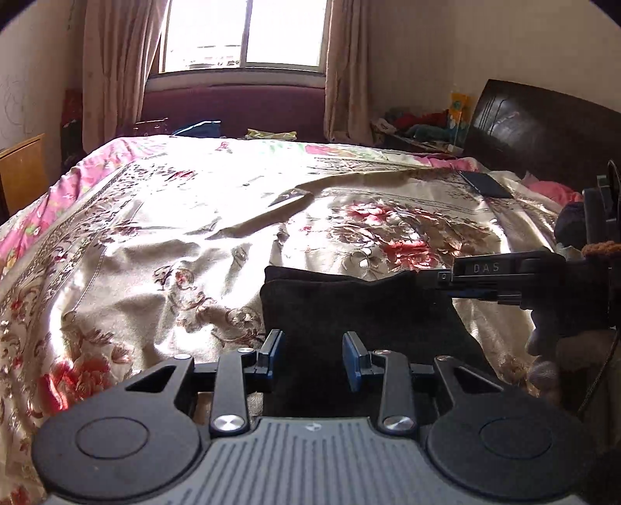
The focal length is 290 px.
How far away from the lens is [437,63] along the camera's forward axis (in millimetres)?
1575

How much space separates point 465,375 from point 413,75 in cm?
243.2

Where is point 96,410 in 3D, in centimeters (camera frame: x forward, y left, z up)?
(5.1, 5.5, -3.7)

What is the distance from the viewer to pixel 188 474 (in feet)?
0.132

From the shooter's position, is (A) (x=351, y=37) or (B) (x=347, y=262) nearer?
(B) (x=347, y=262)

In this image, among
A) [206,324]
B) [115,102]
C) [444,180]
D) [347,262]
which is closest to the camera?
[206,324]

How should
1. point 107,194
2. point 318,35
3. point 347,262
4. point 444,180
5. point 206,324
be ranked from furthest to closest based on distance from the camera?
1. point 318,35
2. point 444,180
3. point 107,194
4. point 347,262
5. point 206,324

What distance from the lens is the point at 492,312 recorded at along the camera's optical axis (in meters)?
0.330

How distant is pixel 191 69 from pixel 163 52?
336 mm

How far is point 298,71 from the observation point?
1879mm

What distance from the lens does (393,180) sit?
29.65 inches

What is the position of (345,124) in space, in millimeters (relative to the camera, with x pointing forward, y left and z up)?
(1986, -268, 1085)

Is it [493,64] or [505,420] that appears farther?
[493,64]

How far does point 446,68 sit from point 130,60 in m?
2.297

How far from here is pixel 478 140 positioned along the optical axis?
134.4 cm

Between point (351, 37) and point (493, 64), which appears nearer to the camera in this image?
point (493, 64)

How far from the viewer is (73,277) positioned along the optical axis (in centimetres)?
28.9

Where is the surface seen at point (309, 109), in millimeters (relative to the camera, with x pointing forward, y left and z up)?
(1950, 6, 1194)

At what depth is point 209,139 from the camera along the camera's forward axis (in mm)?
1081

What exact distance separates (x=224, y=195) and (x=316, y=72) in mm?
1953

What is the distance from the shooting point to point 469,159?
3.912ft

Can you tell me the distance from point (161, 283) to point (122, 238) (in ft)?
0.519

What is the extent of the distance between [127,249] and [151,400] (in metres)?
0.363
